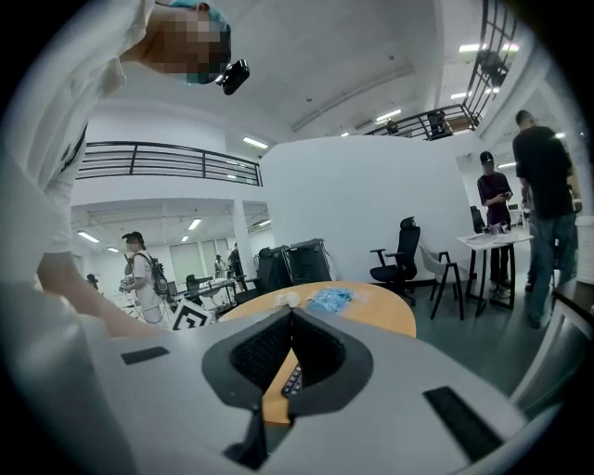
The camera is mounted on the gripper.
> Find the depth of pixel (166, 263).
a. 4.6 meters
b. 9.8 meters
c. 43.2 meters
d. 20.5 meters
a. 4.6 meters
> For this image, is the camera closer to pixel (354, 173) or not, when compared with pixel (187, 244)?
a. No
b. Yes
b. Yes
> Estimate the distance between the camera and pixel (380, 183).
a. 0.9 meters
b. 1.9 meters
b. 1.9 meters
> Out of pixel (231, 184) and pixel (355, 205), which is closer in?
a. pixel (231, 184)
b. pixel (355, 205)
b. pixel (355, 205)
> Looking at this photo, what's the depth of pixel (212, 180)?
a. 5.4 meters
b. 2.6 meters
b. 2.6 meters
> Judging from the image, how far is pixel (354, 173) from pixel (380, 183)?
a. 0.5 meters
b. 1.0 meters
c. 0.2 meters
a. 0.5 meters
> Give an estimate of the distance between pixel (166, 263) and pixel (187, 244).
a. 0.4 meters
b. 2.3 meters
c. 1.3 meters
d. 0.7 meters
c. 1.3 meters
> How far is pixel (212, 180) from pixel (231, 184)?
a. 0.4 meters
b. 0.9 meters
c. 0.6 meters
d. 1.3 meters
a. 0.4 meters
